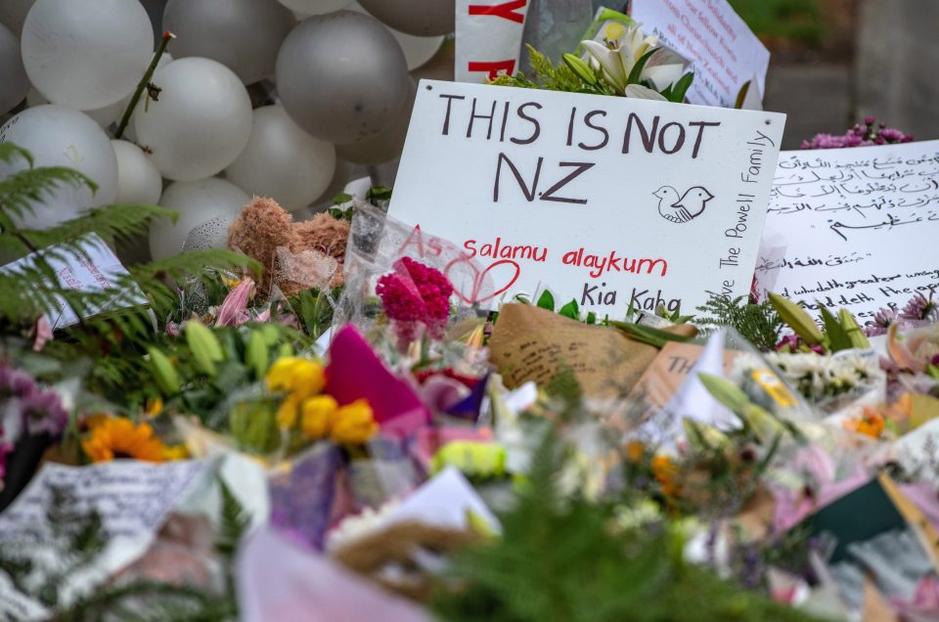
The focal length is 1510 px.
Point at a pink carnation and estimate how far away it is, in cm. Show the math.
Pixel: (415, 295)
Endpoints: (384, 275), (446, 319)
Size in the image = sqrt((446 - 384)^2 + (319 - 275)^2) = 76 px
True size: about 8.3 cm
Distance from the camera = focal length * true size / size in the image = 1510 * 8.3 / 76 = 164.9 cm
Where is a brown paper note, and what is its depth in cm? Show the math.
Pixel: (567, 349)
Endpoints: (491, 339), (693, 333)
Size in the image = sqrt((693 - 491)^2 + (339 - 333)^2) = 202 px
True size: about 21.4 cm
Distance from the camera = focal length * true size / size in the image = 1510 * 21.4 / 202 = 160.0 cm
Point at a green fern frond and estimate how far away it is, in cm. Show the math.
Pixel: (100, 224)
Endpoints: (0, 242), (176, 210)
Size in the image = sqrt((176 - 0)^2 + (242 - 210)^2) = 179 px
True size: about 18.7 cm
Distance from the camera = focal length * true size / size in the image = 1510 * 18.7 / 179 = 157.7 cm
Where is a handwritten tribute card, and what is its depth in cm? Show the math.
Pixel: (589, 192)
Endpoints: (398, 171), (765, 212)
Size in the image = sqrt((765 - 398)^2 + (212 - 171)^2) = 369 px
True size: about 47.5 cm
Distance from the camera = focal length * true size / size in the image = 1510 * 47.5 / 369 = 194.4 cm
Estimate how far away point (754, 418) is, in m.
1.384
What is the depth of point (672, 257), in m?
1.919
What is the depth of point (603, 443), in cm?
127.3
